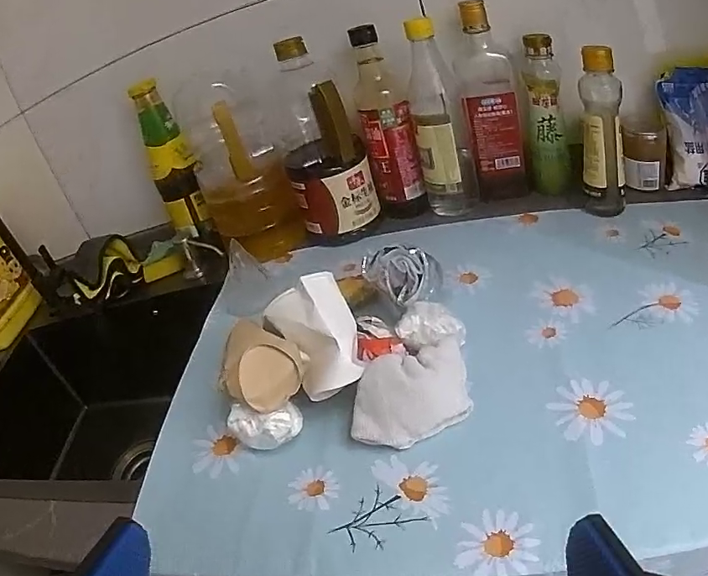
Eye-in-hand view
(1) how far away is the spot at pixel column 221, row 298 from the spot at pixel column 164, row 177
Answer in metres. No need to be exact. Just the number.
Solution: 0.19
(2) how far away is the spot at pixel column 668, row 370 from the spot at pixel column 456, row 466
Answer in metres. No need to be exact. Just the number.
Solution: 0.20
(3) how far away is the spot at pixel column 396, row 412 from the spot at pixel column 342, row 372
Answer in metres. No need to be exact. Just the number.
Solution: 0.05
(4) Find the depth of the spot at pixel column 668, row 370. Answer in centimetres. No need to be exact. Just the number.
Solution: 36
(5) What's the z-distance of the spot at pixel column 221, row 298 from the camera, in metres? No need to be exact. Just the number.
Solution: 0.61
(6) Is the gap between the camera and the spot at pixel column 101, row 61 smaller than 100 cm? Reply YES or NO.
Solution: YES.
